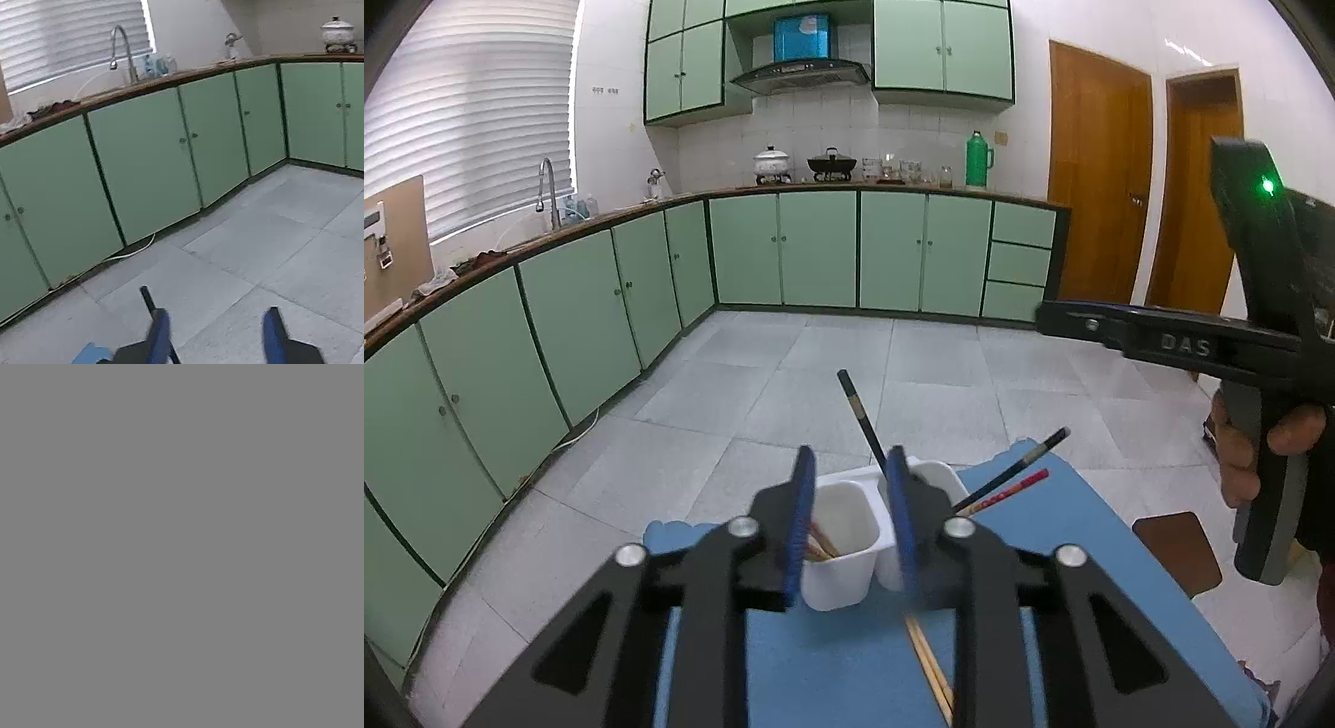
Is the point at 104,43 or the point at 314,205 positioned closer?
the point at 314,205

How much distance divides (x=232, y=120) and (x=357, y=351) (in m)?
1.45

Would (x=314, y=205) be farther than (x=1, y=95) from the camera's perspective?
Yes

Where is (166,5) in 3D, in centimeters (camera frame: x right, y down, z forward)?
(-13.5, -126.0, 217.9)

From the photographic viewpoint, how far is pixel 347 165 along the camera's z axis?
203.6 cm

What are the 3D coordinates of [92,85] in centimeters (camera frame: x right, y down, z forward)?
(-54.5, -59.3, 194.6)

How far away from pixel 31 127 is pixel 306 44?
2169 mm

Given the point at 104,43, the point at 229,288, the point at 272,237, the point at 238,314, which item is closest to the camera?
the point at 238,314

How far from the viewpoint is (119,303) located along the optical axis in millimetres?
1352

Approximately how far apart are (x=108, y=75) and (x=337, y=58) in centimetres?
138.5

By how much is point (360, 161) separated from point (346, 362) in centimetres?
145.9

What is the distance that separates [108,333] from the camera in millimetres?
1191

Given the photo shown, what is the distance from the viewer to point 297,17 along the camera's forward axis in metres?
2.42

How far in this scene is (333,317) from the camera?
1.01 meters

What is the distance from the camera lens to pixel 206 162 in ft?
6.15

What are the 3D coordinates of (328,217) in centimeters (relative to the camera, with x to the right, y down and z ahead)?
(75.3, 16.9, 162.5)

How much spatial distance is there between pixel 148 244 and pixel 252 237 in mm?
544

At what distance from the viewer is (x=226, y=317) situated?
1148 millimetres

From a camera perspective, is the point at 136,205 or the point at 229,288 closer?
the point at 229,288

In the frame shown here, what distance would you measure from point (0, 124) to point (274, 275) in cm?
138.2

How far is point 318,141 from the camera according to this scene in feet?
7.06

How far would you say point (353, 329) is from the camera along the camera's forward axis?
94.3 cm

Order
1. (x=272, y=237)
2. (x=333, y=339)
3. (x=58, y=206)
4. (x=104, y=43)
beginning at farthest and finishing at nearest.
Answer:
1. (x=104, y=43)
2. (x=272, y=237)
3. (x=58, y=206)
4. (x=333, y=339)
